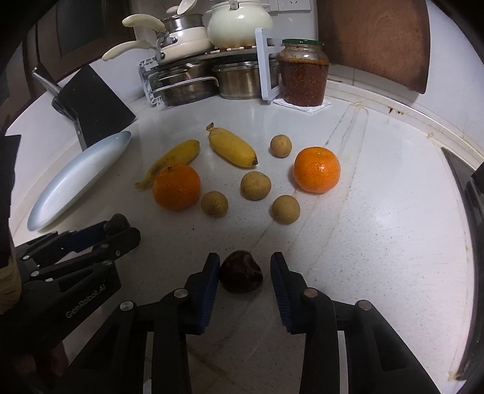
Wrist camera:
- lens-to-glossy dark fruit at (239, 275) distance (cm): 10.7
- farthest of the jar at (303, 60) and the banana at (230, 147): jar
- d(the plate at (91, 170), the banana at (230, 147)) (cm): 29.8
